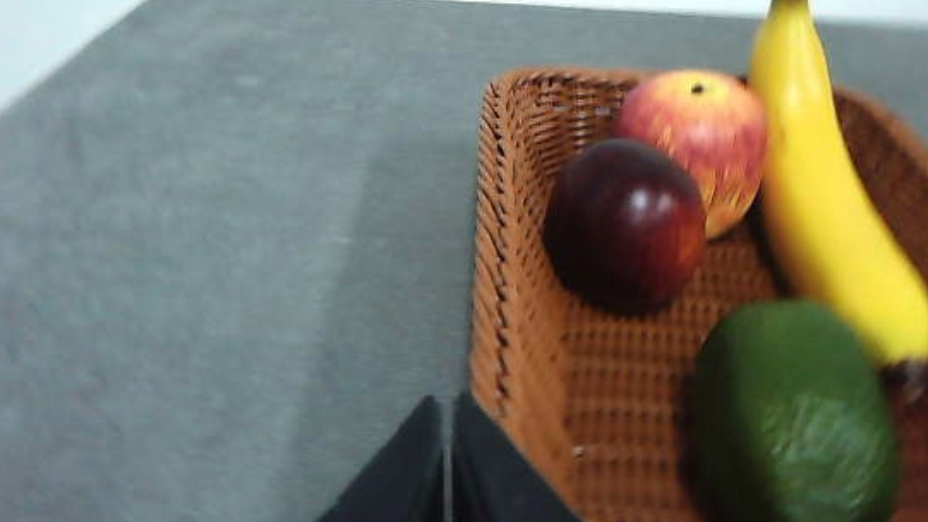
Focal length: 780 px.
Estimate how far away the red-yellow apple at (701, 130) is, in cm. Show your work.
Physical size ≈ 6.8 cm
Opposite edges: (655, 76), (756, 193)
Size in the image = √((756 - 655)² + (193 - 76)²) = 155 px
Distance from the camera = focal length × physical size / size in the image = 780 × 6.8 / 155 = 34.2 cm
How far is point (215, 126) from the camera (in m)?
0.460
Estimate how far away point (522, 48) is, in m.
0.609
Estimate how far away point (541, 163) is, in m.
0.391
